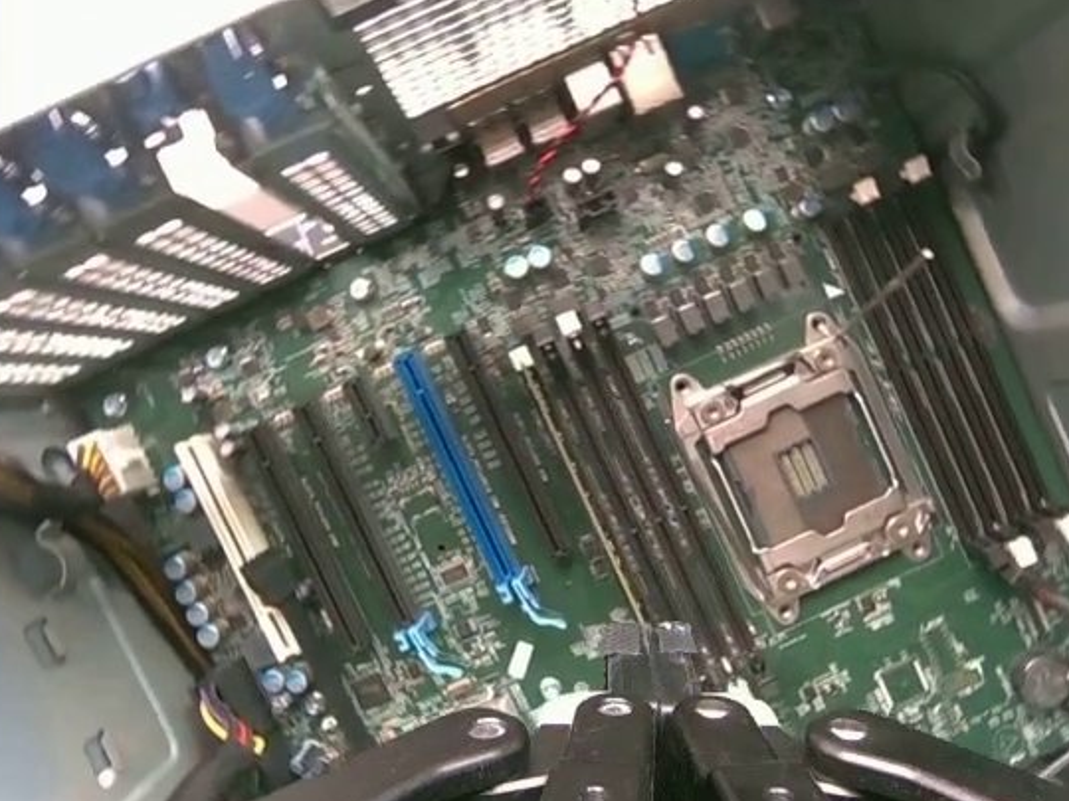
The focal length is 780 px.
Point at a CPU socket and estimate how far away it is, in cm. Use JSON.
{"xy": [798, 459], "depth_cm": 29.4}
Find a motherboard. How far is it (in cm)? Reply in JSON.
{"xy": [697, 384], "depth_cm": 29.2}
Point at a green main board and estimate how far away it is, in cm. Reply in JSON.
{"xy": [913, 641], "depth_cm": 29.9}
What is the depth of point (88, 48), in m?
0.14
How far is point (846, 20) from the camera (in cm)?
29.2
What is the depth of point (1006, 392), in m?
0.30
